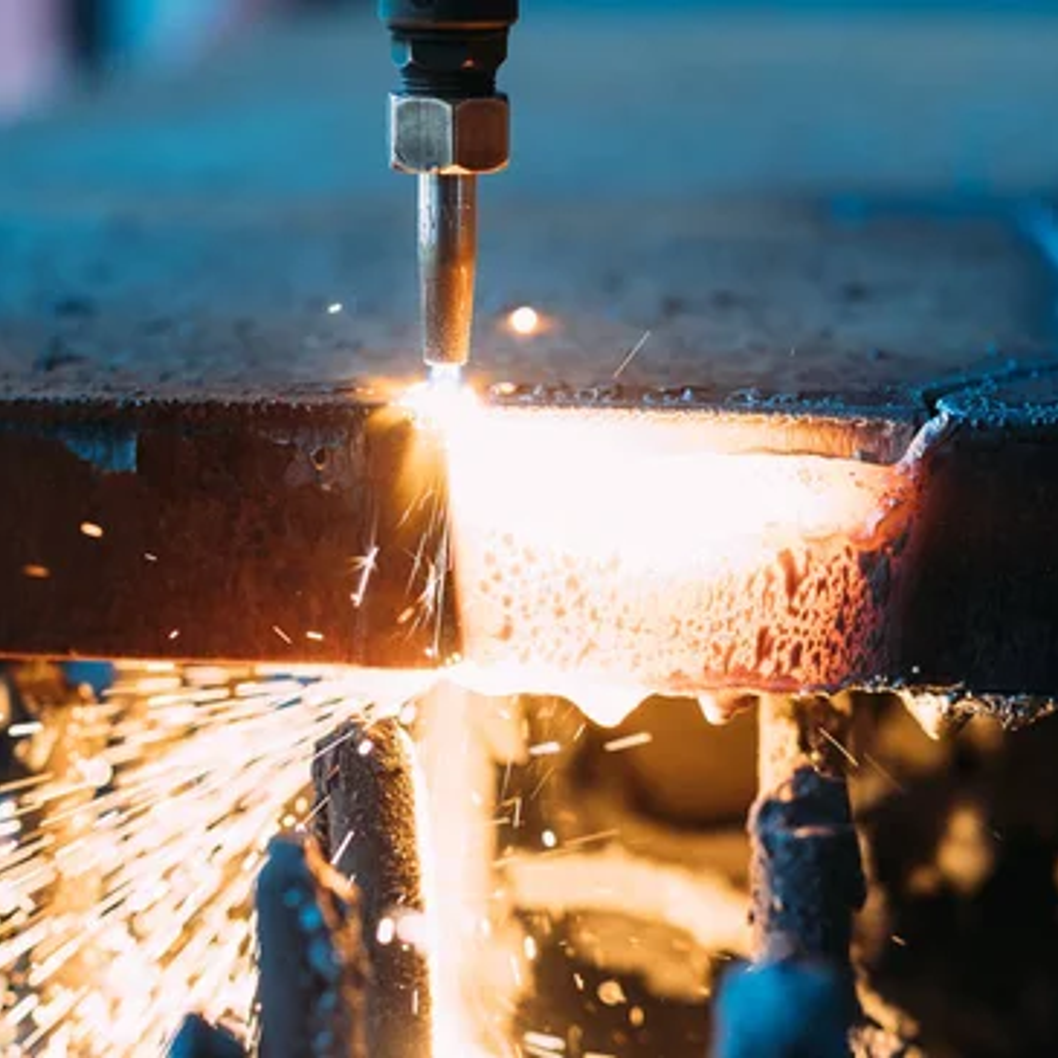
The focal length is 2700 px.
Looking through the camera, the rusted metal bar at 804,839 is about 676 mm away.
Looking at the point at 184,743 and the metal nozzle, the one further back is the point at 184,743.
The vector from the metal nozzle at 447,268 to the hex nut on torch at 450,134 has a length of 38 mm.
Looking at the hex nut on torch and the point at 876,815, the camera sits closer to the hex nut on torch.
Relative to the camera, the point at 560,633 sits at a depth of 698 mm.
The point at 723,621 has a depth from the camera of 690 mm.
